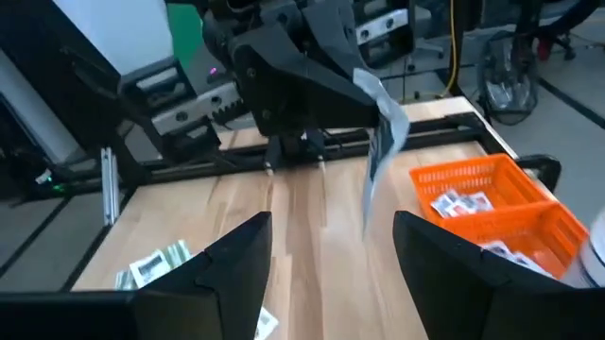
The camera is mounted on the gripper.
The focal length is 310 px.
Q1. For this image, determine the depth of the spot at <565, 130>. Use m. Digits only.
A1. 1.833

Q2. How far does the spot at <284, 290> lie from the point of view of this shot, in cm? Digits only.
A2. 41.9

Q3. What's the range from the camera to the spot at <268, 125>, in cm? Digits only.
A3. 16.9

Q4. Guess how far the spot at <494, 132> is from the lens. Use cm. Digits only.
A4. 58.7

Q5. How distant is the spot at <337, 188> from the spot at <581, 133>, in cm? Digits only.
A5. 200.0

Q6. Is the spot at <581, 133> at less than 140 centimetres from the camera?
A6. No

